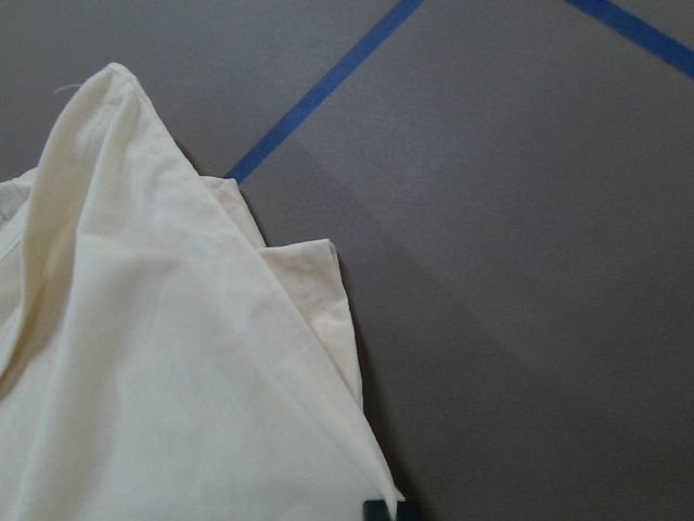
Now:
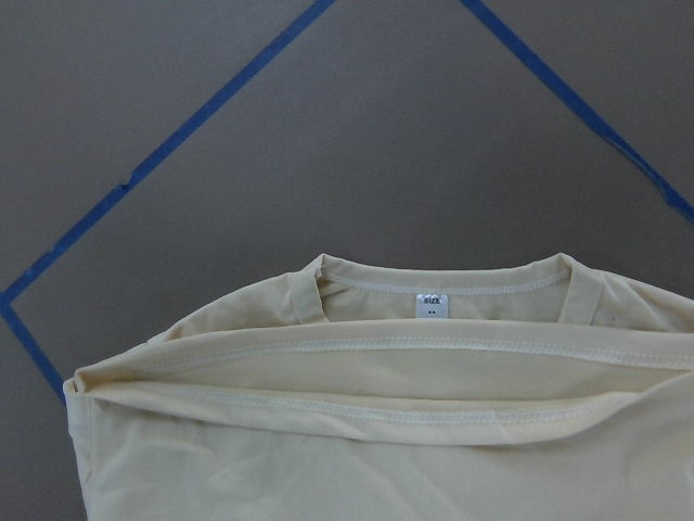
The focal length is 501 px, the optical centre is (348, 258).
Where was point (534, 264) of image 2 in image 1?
out of view
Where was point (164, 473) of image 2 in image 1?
out of view
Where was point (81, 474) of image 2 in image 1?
out of view
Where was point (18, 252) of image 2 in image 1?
out of view
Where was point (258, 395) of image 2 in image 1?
out of view
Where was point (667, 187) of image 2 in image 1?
out of view
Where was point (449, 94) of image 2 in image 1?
[578, 146]
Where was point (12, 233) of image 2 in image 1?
out of view
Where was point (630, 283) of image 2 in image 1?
out of view
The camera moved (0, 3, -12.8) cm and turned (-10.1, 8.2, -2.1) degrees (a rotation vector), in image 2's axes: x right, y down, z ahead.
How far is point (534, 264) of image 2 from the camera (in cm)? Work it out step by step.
Match in image 1: out of view, so can't triangulate
Estimated depth: about 31.2 cm
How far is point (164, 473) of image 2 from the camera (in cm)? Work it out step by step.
Match in image 1: out of view, so can't triangulate
Estimated depth: about 31.6 cm
